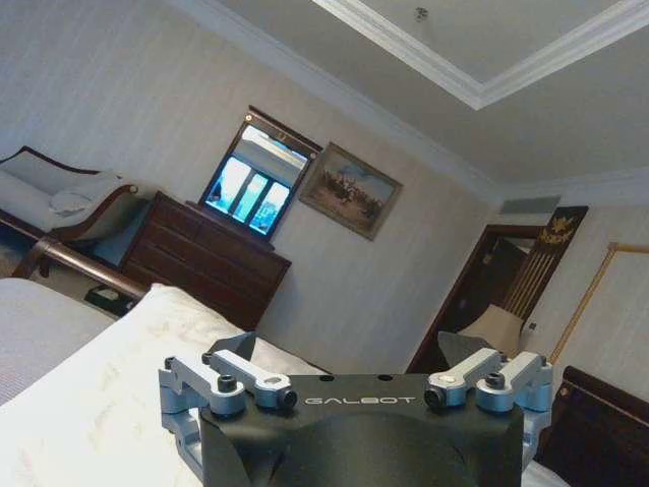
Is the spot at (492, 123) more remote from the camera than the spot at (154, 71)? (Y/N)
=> N
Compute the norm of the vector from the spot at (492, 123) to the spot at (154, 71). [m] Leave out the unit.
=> 2.75
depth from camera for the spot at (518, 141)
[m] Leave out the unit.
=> 2.96
